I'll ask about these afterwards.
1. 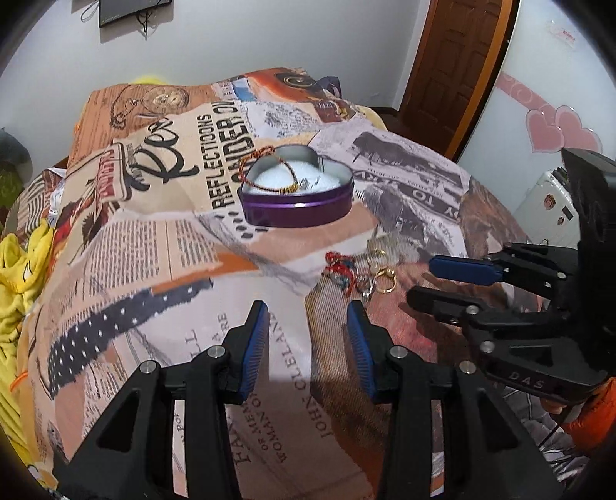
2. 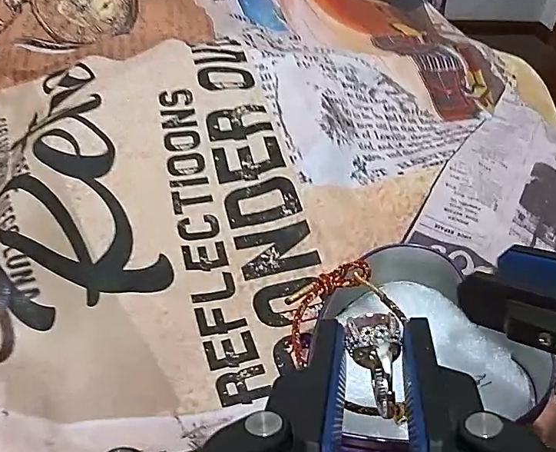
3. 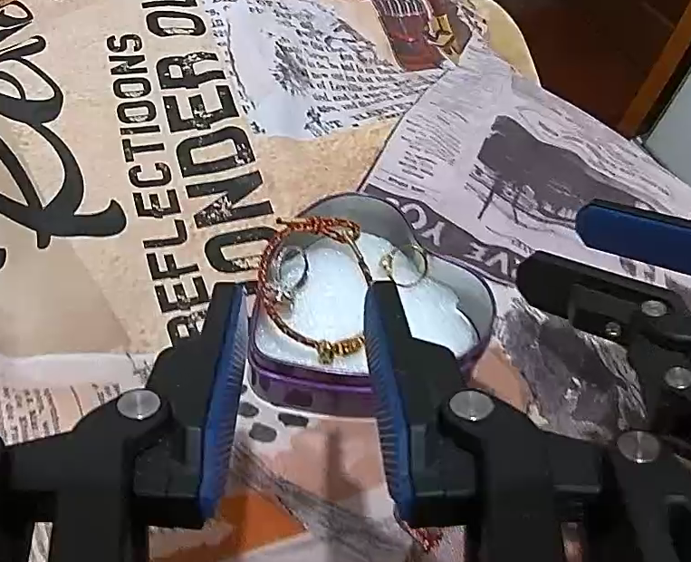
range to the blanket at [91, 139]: 275 millimeters
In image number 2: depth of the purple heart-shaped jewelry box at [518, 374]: 163 millimeters
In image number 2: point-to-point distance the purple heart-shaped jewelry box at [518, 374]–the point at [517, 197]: 146 millimeters
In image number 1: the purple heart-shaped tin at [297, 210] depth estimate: 189 millimeters
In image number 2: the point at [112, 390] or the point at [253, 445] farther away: the point at [112, 390]
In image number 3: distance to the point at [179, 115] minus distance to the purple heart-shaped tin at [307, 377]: 95 millimeters
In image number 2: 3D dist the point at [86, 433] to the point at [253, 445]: 117 millimeters
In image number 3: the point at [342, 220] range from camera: 250 millimeters
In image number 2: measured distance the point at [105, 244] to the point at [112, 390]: 85 millimeters
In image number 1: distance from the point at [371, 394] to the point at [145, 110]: 610 millimeters
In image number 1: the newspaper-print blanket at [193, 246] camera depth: 157 millimeters
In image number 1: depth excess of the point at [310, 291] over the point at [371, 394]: 96 millimeters
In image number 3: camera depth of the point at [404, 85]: 385 millimeters
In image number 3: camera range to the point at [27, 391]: 177 millimeters
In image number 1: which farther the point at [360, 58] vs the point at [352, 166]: the point at [360, 58]
